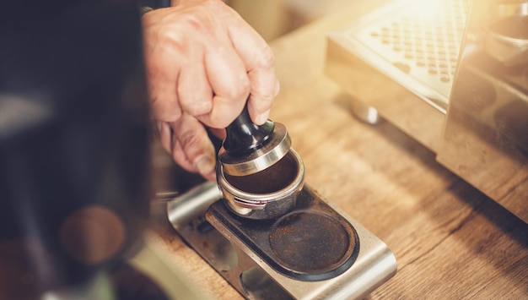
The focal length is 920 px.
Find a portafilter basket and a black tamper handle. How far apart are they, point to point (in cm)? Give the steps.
Portafilter basket: at (264, 188), depth ≈ 76.2 cm
Black tamper handle: at (246, 134), depth ≈ 74.4 cm
Difference in the image plane ≈ 4.7 cm
Depth difference = 76.2 - 74.4 = 1.8 cm
Straight-line distance = √(difference in the image plane² + depth difference²) = √(4.7² + 1.8²) = 5.0 cm
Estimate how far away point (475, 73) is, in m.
0.768
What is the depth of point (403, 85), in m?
0.869
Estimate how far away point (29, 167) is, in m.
0.538
